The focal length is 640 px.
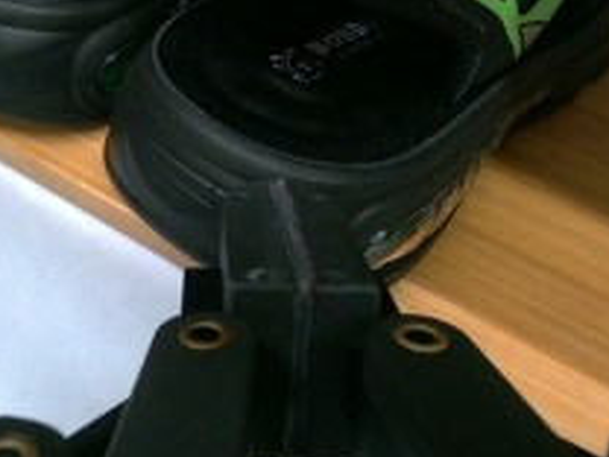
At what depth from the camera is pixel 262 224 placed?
8.4 centimetres

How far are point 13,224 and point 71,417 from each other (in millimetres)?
48

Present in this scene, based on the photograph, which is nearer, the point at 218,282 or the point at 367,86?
the point at 218,282

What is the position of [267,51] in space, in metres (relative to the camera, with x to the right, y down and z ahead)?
(-0.008, -0.037, 0.130)

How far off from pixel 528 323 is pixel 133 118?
9.4cm

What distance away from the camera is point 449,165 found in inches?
5.06

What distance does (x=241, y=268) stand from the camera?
0.246 feet

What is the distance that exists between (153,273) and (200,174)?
4.9 cm

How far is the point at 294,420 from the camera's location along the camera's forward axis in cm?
7.6

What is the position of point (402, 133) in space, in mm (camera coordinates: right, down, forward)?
(18, -18, 124)

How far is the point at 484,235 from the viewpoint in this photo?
0.157m

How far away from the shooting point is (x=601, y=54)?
17.2 cm

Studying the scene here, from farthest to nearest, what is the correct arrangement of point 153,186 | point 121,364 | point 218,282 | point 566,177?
point 566,177, point 121,364, point 153,186, point 218,282

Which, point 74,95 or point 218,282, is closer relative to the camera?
point 218,282

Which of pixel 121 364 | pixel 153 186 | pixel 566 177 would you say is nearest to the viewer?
pixel 153 186

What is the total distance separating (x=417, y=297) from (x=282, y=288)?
7.3 cm

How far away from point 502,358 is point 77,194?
96 mm

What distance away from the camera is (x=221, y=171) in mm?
97

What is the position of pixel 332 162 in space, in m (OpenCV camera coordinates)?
(0.004, -0.010, 0.096)

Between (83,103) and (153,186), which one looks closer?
(153,186)

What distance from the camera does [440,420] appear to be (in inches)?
2.36

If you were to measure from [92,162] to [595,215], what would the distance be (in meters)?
0.123

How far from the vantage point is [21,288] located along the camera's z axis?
13.1cm
